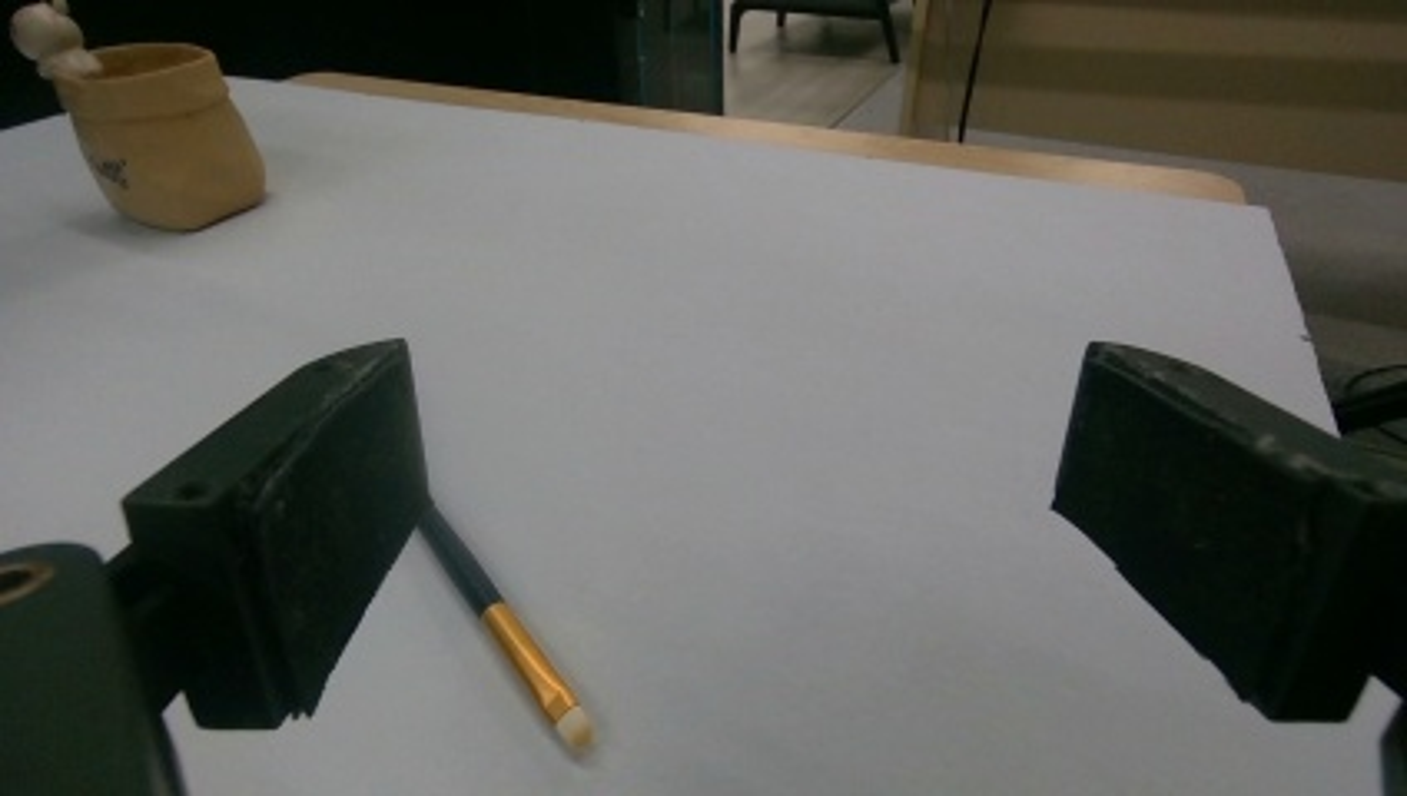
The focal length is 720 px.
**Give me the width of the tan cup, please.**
~0.08m

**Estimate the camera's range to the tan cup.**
~0.35m

